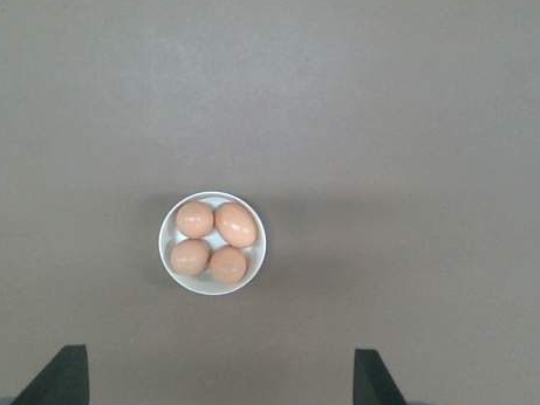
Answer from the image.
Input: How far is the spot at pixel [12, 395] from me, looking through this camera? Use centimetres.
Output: Around 56.9 cm
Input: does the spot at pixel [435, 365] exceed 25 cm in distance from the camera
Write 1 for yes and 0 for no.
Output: 1
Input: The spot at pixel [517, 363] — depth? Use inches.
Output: Around 23.7 in
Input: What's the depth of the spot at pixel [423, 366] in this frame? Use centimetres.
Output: Around 59.5 cm
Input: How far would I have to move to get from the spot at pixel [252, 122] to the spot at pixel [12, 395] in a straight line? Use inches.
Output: Around 18.2 in
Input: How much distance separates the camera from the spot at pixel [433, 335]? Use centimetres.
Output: Around 58.8 cm
